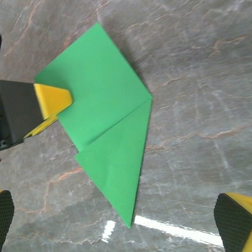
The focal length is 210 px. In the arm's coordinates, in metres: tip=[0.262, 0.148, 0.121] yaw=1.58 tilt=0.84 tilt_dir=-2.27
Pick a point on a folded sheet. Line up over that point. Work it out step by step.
Folded sheet: pixel (106, 101)
Spot straight below the gripper: (197, 168)
Error right in the image ≈ -0.084 m
Error up in the image ≈ 0.062 m
Image right, in the arm's axes = (cos(yaw), sin(yaw)) = (cos(1.58), sin(1.58)) = (-0.009, 1.000)
Image up, in the arm's axes = (-sin(yaw), cos(yaw)) = (-1.000, -0.009)
Move = error right · image right + error up · image up = -0.084 · (-0.009, 1.000) + 0.062 · (-1.000, -0.009) = (-0.061, -0.085) m
Target = tip + move = (0.262, 0.148) + (-0.061, -0.085) = (0.201, 0.063) m
Length of the move = √((-0.061)² + (-0.085)²) = 0.105 m
Lined up to begin with (within 0.02 m)? 0.105 ≥ 0.02, so no
